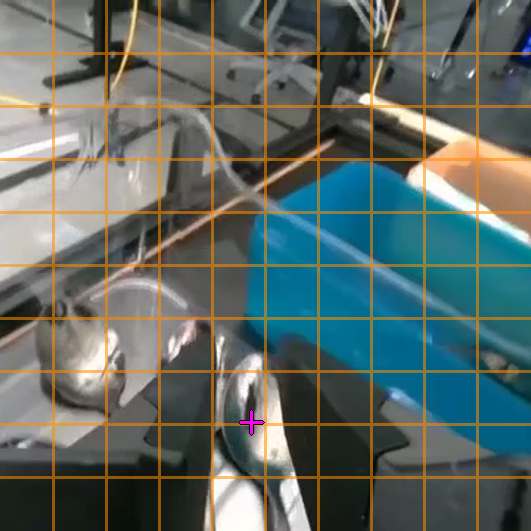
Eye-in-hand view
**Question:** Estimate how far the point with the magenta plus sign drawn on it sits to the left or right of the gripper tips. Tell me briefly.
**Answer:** Best guess: 1.2 cm right.

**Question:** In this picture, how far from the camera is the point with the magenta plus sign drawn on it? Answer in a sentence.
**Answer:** The depth is 20.5 cm.

